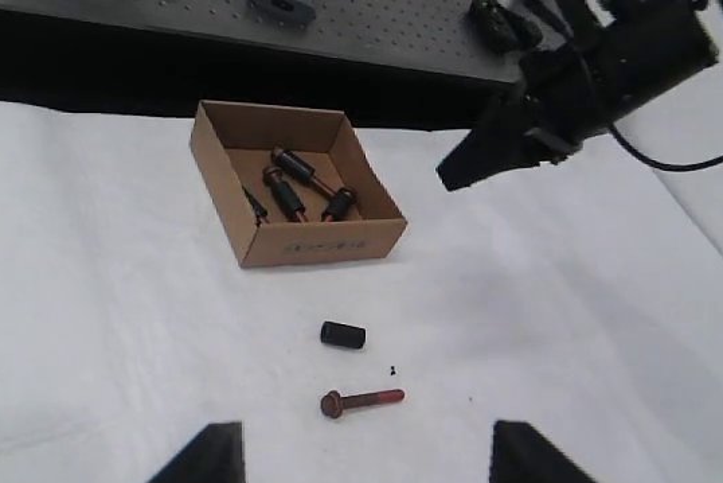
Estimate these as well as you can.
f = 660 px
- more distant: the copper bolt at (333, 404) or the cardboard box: the cardboard box
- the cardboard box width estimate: 0.156 m
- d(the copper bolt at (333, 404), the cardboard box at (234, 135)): 0.280 m
